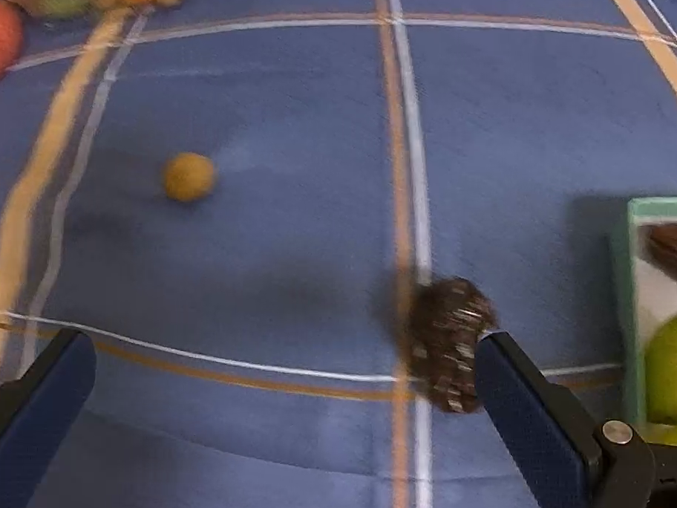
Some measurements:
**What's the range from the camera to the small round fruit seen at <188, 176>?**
0.23 m

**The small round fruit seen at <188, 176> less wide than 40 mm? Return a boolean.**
True

